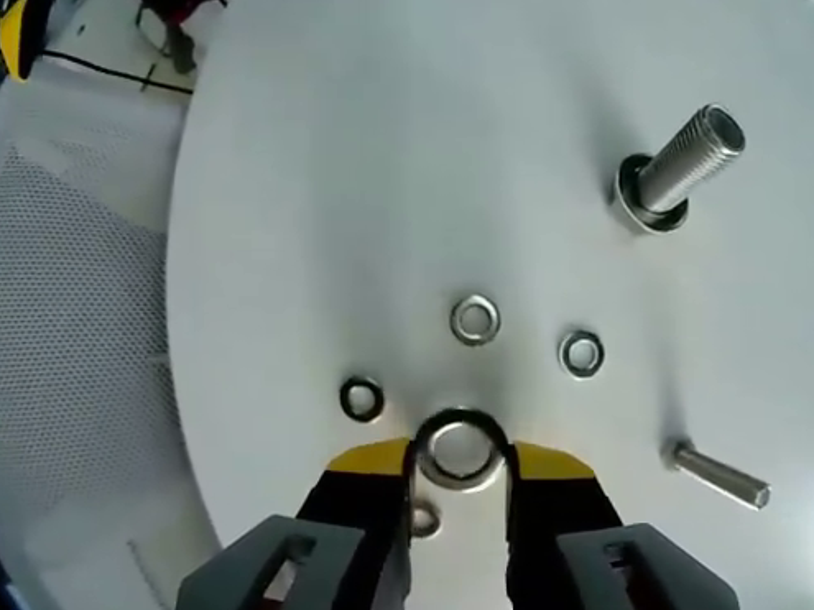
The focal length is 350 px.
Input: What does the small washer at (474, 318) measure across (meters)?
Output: Best guess: 0.019 m.
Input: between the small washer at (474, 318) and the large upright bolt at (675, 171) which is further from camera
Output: It's the small washer.
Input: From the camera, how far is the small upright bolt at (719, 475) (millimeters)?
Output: Roughly 79 mm.
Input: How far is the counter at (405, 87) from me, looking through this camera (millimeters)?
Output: Its depth is about 148 mm.
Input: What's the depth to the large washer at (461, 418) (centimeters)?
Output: Looks like 12.2 cm.
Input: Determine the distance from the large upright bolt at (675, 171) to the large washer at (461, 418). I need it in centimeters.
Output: Estimated: 11.4 cm.
